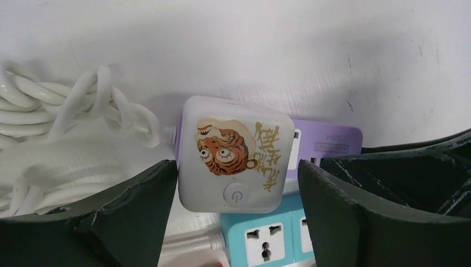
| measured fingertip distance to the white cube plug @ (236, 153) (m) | 0.03 |
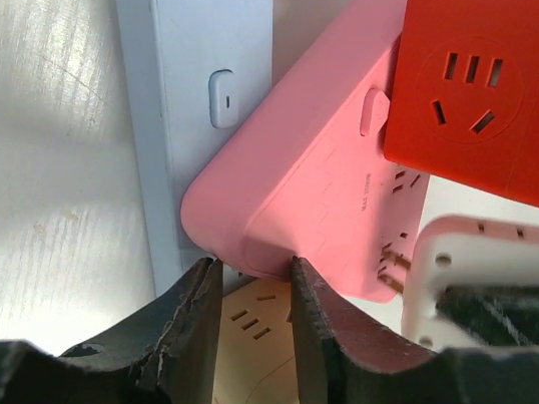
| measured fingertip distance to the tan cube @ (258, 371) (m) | 0.03 |
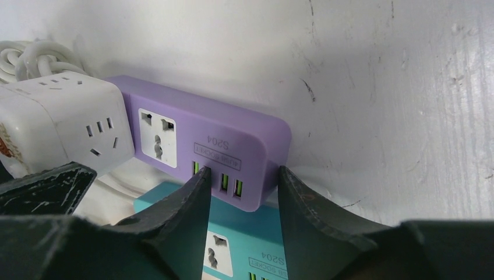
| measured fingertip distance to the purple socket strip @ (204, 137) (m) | 0.03 |
